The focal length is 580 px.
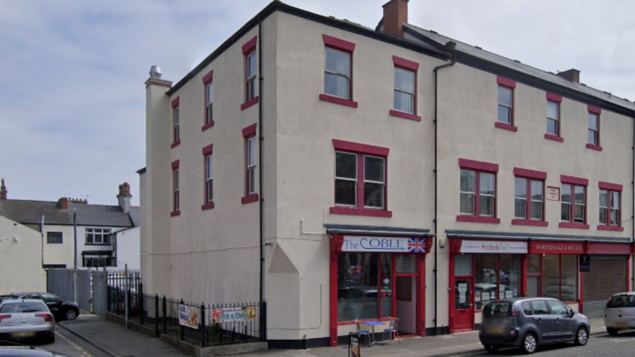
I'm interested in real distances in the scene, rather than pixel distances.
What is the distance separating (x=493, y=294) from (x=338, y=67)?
10269 millimetres

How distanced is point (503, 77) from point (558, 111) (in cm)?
395

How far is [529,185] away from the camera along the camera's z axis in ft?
74.6

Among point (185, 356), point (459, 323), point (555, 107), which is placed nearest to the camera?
point (185, 356)

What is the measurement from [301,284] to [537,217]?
1168 cm

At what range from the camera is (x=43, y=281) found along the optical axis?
36562mm

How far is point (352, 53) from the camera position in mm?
17781

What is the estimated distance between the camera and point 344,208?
56.4ft

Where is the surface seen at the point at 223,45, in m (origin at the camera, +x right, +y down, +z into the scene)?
(-3.19, -4.48, 19.61)

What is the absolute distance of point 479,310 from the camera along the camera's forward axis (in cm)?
2058

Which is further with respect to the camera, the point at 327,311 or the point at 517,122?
the point at 517,122

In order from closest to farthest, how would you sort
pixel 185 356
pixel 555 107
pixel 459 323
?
1. pixel 185 356
2. pixel 459 323
3. pixel 555 107

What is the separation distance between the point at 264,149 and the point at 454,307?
8.53 meters

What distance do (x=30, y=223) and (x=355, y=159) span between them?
43484 millimetres

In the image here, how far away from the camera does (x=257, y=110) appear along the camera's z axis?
1727cm

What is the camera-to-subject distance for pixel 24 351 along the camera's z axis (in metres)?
7.26

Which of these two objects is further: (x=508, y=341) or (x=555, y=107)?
(x=555, y=107)

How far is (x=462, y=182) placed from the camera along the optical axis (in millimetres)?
20531

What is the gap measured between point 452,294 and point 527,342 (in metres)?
3.93

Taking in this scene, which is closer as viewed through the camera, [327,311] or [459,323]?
[327,311]

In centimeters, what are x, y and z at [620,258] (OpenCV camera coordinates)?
(1416, 373, 2712)

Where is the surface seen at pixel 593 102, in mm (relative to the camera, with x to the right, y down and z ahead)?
(12303, -3367, 25875)

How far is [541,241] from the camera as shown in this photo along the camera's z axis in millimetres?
22500
